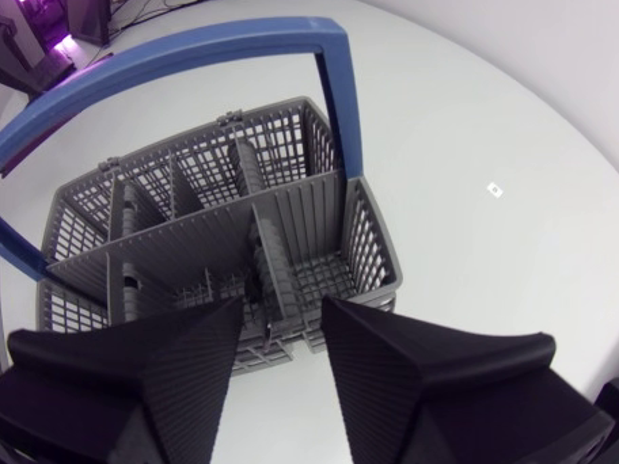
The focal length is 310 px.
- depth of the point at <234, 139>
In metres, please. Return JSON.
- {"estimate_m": 0.204}
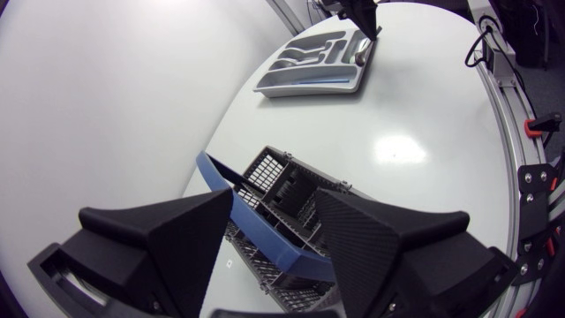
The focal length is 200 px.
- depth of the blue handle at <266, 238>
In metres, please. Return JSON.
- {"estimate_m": 0.117}
